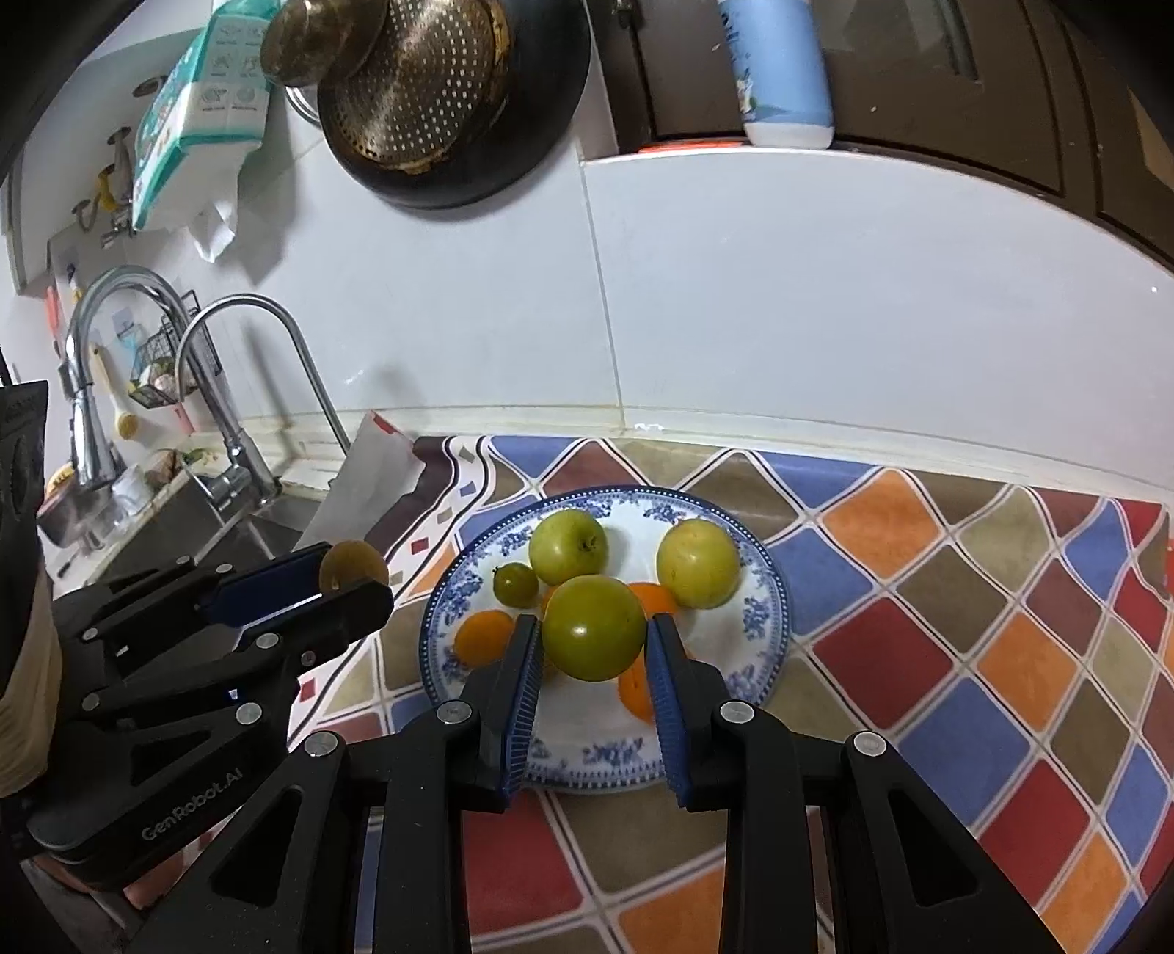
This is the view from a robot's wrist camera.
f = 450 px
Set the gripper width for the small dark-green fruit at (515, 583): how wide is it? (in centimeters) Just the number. 2.8
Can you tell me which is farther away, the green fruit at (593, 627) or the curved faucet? curved faucet
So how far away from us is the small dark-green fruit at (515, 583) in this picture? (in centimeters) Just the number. 26.9
